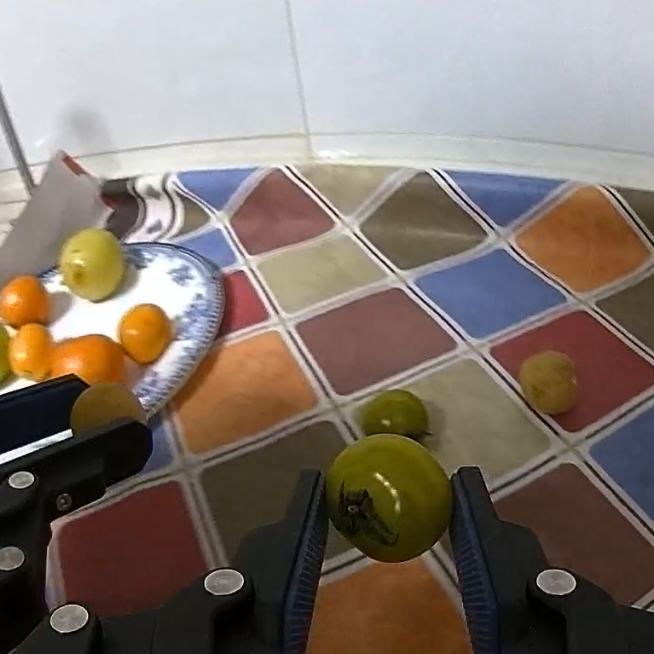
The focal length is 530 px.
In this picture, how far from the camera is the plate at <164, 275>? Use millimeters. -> 333 mm
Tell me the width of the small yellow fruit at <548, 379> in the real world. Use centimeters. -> 2.5 cm
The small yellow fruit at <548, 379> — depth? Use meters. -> 0.220 m
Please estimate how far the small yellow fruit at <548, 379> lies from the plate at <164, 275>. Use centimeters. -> 25.6 cm
